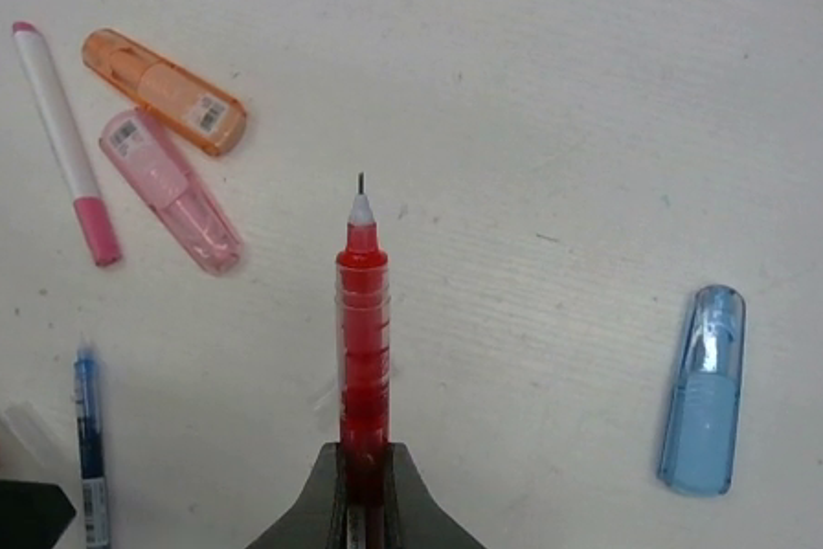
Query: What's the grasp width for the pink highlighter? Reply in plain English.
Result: About 0.026 m across.
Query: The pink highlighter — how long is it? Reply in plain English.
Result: 0.085 m end to end.
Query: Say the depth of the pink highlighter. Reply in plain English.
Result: Depth: 0.318 m.
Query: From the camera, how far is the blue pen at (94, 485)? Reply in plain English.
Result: The blue pen at (94, 485) sits about 0.319 m away.
